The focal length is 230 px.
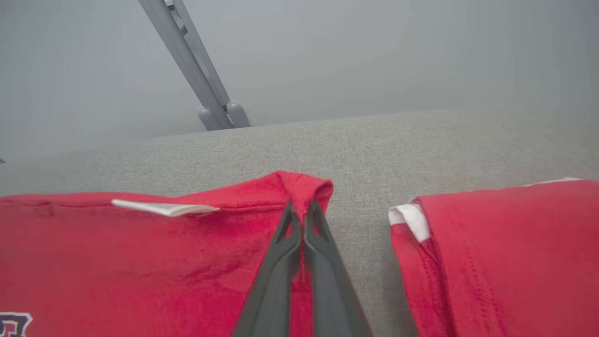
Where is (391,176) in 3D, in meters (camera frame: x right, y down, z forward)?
(0.086, 0.009, 0.211)

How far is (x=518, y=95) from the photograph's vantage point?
0.451m

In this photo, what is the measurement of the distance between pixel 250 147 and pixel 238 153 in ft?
0.052

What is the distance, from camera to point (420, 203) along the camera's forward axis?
145mm

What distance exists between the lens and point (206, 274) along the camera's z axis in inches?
6.63

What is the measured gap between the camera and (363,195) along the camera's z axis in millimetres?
201

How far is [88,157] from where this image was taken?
1.100 feet

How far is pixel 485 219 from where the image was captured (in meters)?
0.132

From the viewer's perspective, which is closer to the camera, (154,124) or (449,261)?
(449,261)

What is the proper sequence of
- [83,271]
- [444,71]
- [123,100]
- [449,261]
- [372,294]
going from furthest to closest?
[123,100], [444,71], [83,271], [372,294], [449,261]

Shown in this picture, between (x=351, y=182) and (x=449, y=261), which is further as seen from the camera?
(x=351, y=182)

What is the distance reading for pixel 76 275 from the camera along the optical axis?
0.189 meters

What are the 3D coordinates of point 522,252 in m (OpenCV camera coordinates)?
(0.118, 0.045, 0.115)

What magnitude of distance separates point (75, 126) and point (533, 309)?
3.170ft

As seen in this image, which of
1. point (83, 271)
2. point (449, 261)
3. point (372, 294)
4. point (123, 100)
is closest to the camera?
point (449, 261)

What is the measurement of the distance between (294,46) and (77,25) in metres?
0.432

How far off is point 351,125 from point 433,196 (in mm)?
145

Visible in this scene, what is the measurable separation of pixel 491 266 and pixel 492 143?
0.528 feet

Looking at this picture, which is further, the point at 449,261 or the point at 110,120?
the point at 110,120

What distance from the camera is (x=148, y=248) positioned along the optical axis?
0.191m

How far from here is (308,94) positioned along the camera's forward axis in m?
0.528

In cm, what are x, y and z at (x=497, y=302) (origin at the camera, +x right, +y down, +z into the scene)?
(9.0, 6.1, 9.9)

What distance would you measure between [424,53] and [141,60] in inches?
22.74
